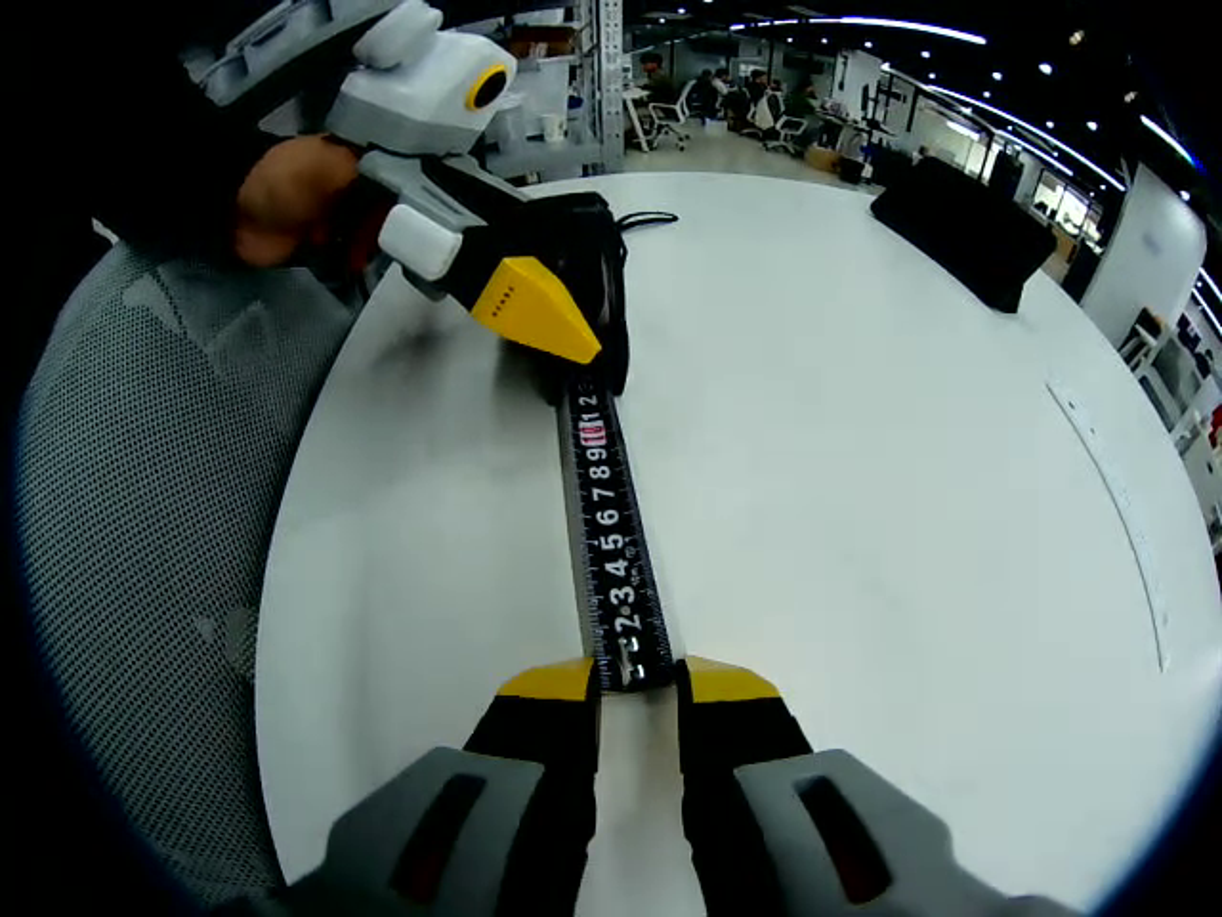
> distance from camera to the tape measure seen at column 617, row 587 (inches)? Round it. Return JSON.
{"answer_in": 5}
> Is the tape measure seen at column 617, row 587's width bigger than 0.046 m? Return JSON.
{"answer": false}
